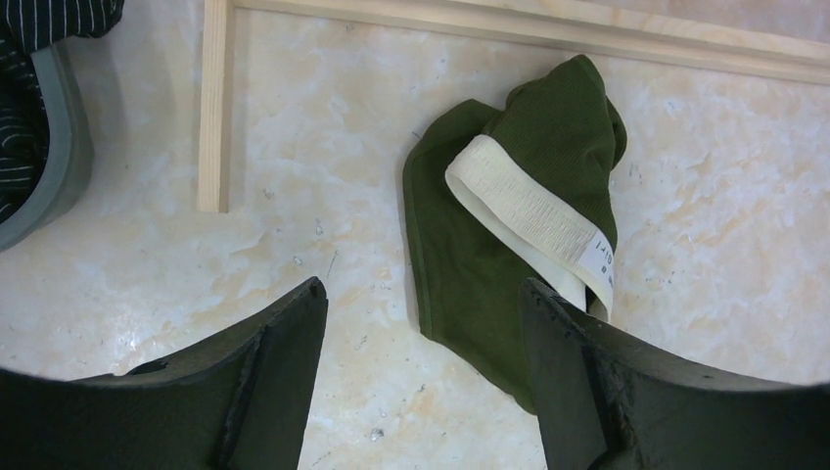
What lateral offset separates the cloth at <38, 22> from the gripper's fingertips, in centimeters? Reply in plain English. The left/right displacement of the cloth at <38, 22> relative to the tool tip is 17.1 cm to the left.
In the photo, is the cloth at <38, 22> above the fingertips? Yes.
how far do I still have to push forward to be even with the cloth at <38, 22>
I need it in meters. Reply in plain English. Counting only the direction the gripper points, the cloth at <38, 22> is ahead of the jaw tips by 0.111 m.
